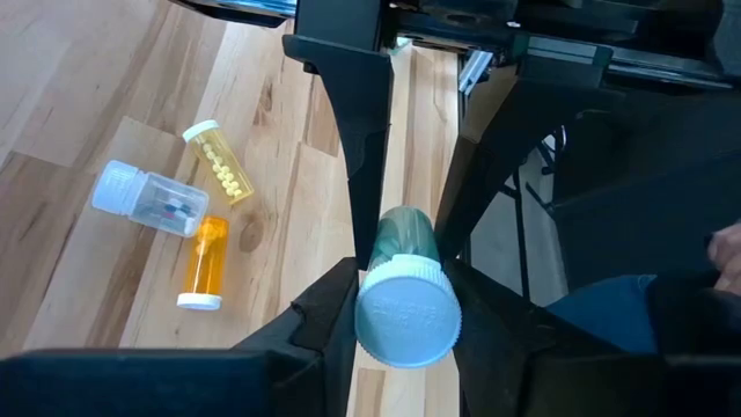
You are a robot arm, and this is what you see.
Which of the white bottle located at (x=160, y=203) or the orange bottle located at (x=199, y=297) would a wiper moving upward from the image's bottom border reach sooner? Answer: the orange bottle
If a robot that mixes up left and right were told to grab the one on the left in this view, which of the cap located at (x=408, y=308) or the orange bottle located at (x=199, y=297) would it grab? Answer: the cap
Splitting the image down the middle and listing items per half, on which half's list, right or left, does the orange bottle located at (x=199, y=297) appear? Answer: left
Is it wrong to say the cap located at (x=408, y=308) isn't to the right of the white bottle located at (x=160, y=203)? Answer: yes
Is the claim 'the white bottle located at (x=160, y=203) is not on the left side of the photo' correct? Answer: no
